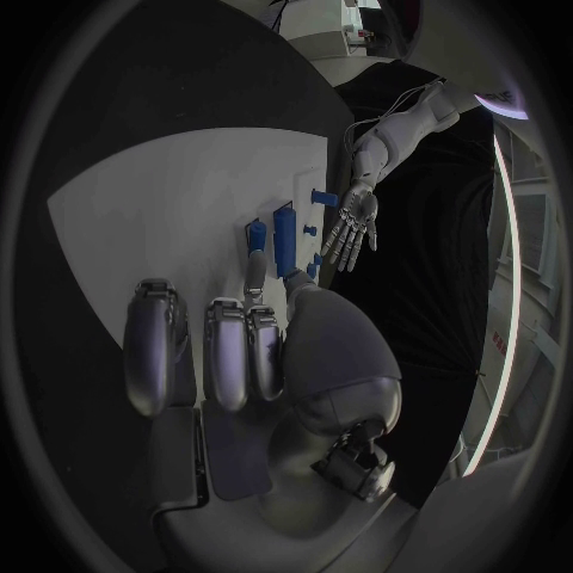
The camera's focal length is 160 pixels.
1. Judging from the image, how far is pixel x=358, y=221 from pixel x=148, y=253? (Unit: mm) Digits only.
390
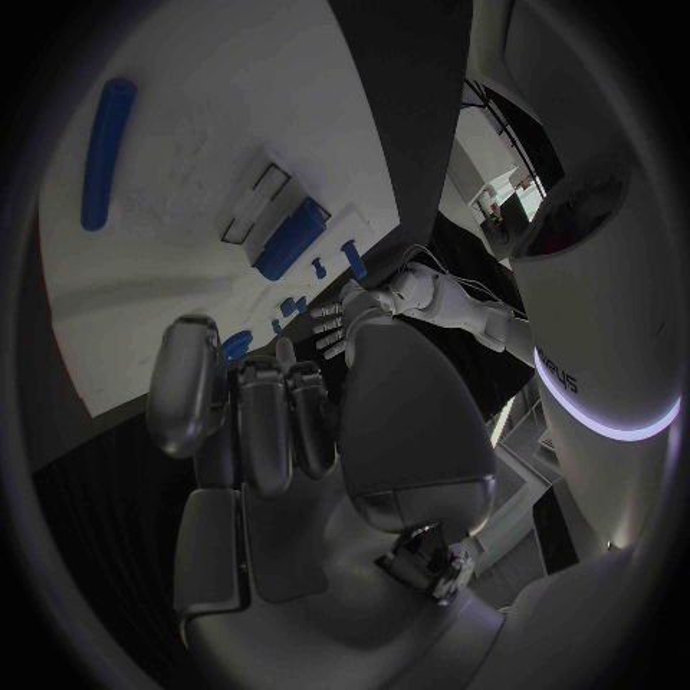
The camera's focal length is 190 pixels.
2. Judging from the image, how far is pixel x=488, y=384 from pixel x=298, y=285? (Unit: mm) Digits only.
1480
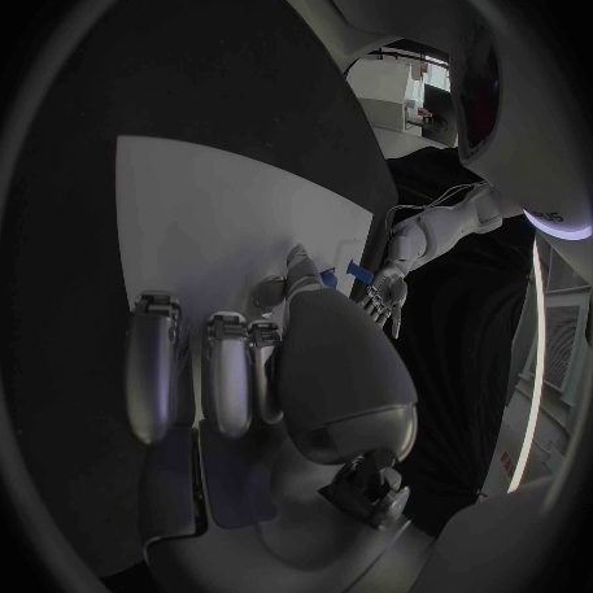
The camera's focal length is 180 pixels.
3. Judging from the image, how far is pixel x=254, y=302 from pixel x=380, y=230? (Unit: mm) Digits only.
476
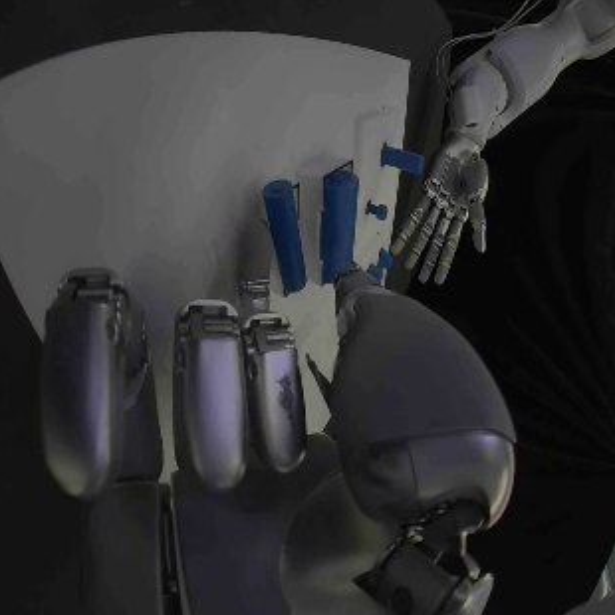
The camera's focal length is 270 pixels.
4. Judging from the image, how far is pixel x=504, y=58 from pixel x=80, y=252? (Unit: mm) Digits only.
565
